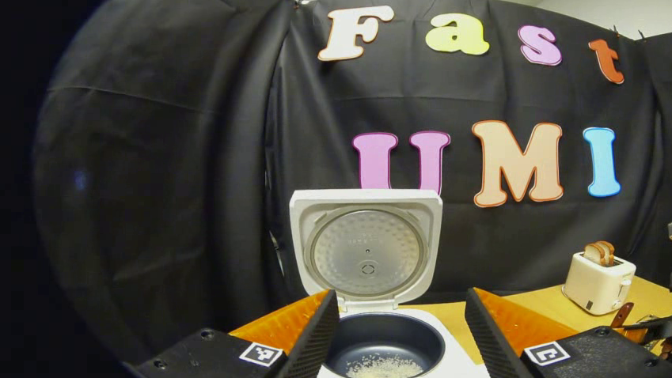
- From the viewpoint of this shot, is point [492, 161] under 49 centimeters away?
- no
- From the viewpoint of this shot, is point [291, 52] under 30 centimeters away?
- no
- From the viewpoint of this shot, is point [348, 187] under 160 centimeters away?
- yes
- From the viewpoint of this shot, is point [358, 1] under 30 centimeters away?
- no
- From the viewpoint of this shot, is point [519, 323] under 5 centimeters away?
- no
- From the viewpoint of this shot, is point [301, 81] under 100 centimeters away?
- yes
